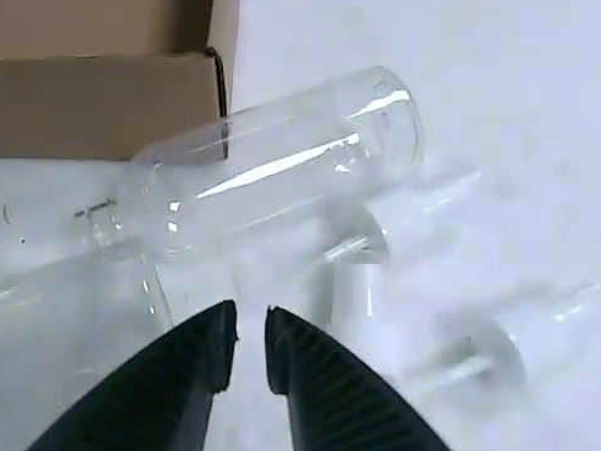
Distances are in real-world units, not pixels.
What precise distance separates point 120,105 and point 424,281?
115 millimetres

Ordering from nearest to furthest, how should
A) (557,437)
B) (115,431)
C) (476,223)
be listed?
(115,431) < (557,437) < (476,223)

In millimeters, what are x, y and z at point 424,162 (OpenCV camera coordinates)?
(47, -24, 215)

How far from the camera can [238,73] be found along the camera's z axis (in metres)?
0.234

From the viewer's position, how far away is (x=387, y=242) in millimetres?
179

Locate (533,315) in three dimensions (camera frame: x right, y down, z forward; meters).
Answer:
(0.067, 0.026, 0.165)

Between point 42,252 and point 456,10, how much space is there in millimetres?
205

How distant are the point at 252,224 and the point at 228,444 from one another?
7.4 centimetres

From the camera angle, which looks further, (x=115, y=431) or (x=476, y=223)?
(x=476, y=223)

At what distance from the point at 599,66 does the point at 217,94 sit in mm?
172

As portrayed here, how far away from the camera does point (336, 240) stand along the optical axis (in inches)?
7.69

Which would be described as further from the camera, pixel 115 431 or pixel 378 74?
pixel 378 74

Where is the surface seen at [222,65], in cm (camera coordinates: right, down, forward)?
(-2.3, -4.7, 16.6)

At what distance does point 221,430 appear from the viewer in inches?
6.34

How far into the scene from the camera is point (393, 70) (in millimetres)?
240

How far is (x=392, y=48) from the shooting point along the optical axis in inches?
9.70

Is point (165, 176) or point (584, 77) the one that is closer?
point (165, 176)

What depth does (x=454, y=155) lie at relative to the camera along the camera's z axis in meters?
0.219

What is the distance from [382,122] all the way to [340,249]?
2.47 inches

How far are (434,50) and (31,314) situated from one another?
0.628 feet

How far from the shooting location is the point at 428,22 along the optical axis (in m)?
0.256

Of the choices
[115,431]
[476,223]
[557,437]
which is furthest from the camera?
[476,223]

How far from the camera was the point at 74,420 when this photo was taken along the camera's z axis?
3.54 inches
